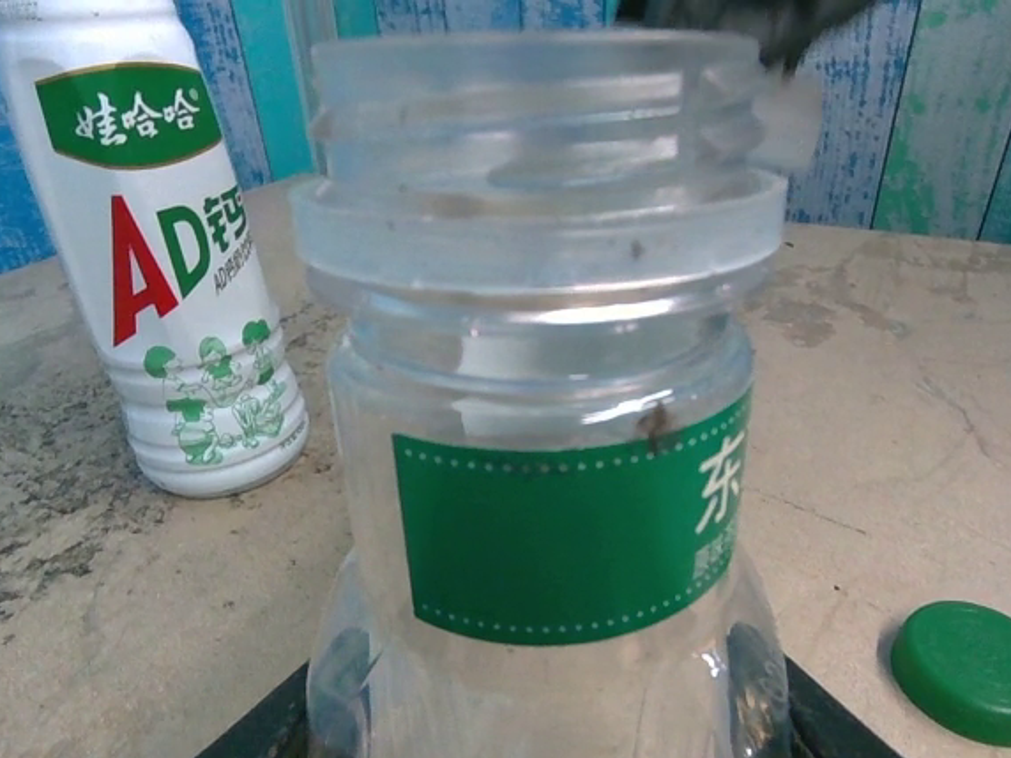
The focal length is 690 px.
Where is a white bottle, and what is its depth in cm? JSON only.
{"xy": [133, 177], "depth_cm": 20.1}
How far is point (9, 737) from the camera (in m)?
0.182
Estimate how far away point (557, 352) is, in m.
0.071
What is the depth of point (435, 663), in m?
0.078
